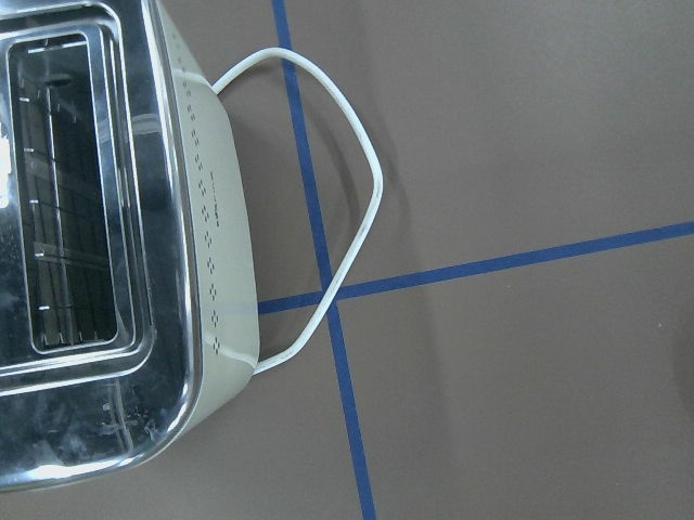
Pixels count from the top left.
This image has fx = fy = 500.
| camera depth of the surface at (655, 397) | 0.388 m. |
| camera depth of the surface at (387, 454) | 0.384 m. |
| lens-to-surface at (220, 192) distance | 0.295 m. |
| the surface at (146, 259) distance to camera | 0.214 m. |
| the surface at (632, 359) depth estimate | 0.391 m. |
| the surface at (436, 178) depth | 0.405 m. |
